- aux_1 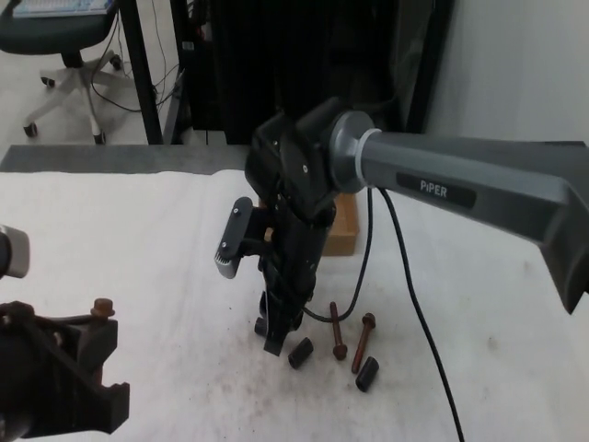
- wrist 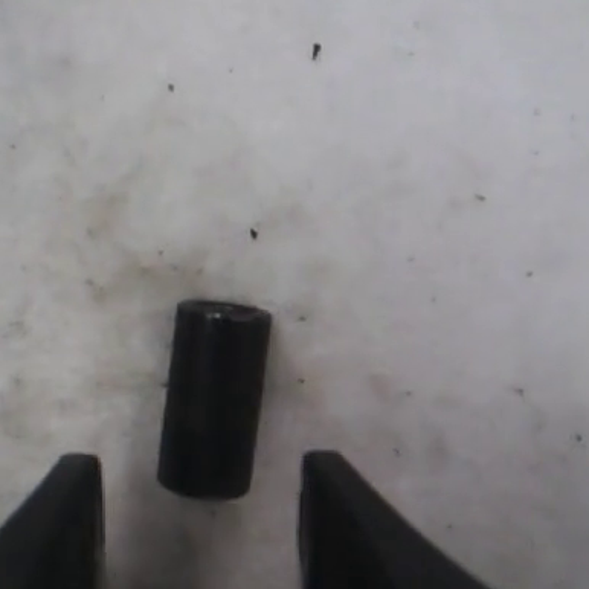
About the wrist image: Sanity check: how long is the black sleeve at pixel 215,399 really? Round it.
4 centimeters

